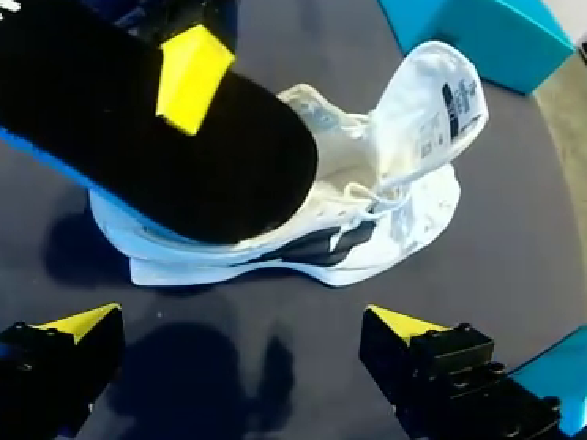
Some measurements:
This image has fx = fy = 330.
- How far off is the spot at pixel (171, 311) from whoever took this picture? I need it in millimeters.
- 228 millimeters
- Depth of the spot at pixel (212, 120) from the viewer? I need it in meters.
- 0.133 meters
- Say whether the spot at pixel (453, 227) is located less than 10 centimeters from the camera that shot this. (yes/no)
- no
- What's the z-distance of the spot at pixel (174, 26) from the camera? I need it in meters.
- 0.117 meters
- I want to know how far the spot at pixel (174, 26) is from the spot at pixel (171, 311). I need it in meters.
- 0.192 meters
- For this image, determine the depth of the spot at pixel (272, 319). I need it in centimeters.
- 24.7 centimeters
